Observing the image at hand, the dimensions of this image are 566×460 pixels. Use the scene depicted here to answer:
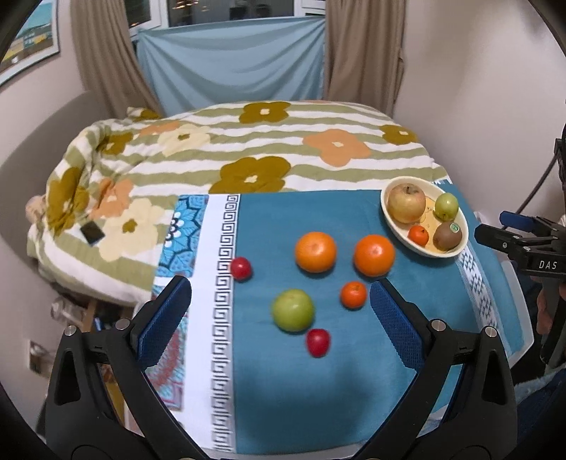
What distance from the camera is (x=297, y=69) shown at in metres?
1.28

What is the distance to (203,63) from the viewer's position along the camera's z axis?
1150 millimetres

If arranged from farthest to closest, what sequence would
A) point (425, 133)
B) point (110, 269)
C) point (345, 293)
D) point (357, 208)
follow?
1. point (425, 133)
2. point (110, 269)
3. point (357, 208)
4. point (345, 293)

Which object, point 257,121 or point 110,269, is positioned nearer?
point 110,269

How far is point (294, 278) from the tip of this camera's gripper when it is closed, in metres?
0.18

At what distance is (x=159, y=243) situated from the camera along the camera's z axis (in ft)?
1.83

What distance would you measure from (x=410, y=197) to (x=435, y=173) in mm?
617

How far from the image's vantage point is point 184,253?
1.070 ft

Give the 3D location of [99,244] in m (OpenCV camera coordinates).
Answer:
(-0.607, 0.093, 0.533)

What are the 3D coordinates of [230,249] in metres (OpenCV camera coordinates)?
(-0.080, 0.052, 0.334)

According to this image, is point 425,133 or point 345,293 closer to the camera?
point 345,293

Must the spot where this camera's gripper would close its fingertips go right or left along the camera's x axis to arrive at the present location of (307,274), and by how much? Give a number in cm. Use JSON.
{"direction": "right", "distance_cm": 3.8}

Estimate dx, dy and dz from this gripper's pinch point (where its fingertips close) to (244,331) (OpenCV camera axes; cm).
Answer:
(-4.7, 11.3, 12.0)

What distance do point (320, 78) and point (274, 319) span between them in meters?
1.62

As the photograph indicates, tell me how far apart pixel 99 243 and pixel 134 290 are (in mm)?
243

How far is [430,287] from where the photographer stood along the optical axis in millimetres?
276

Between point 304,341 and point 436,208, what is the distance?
0.35m

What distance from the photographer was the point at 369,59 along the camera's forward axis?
1133mm

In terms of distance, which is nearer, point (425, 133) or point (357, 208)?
point (357, 208)

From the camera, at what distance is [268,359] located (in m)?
0.23

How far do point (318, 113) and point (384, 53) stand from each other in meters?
0.75

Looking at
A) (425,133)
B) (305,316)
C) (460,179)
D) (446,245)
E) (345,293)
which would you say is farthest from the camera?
(425,133)

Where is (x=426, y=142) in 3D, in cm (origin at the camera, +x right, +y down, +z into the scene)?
(87.2, -44.6, 104.0)

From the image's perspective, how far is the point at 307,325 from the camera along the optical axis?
0.775ft

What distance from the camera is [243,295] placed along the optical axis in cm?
28.4

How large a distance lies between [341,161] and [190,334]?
76.7 cm

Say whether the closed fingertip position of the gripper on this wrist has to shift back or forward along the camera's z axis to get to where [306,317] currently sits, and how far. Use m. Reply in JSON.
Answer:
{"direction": "forward", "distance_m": 0.100}
